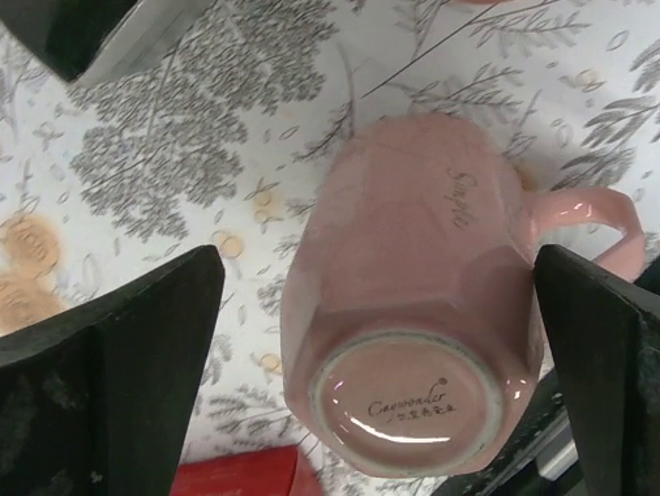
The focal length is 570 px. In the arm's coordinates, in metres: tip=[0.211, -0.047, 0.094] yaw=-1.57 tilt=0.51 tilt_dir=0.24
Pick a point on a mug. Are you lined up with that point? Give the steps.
Mug: pixel (411, 340)
Going straight down, the gripper lands at: (377, 258)
Offset right in the picture ≈ 0.012 m
Offset up in the picture ≈ 0.000 m
Picture right, in the arm's axes = (cos(yaw), sin(yaw)) = (cos(-1.57), sin(-1.57)) = (0.001, -1.000)
Picture up, in the arm's axes = (-sin(yaw), cos(yaw)) = (1.000, 0.001)
Move = offset right · picture right + offset up · picture up = 0.012 · (0.001, -1.000) + 0.000 · (1.000, 0.001) = (0.000, -0.012) m
New position = tip + move = (0.211, -0.047) + (0.000, -0.012) = (0.211, -0.059) m
Distance to move = √(0.000² + (-0.012)²) = 0.012 m
Lined up (within 0.02 m)? 0.012 < 0.02, so yes
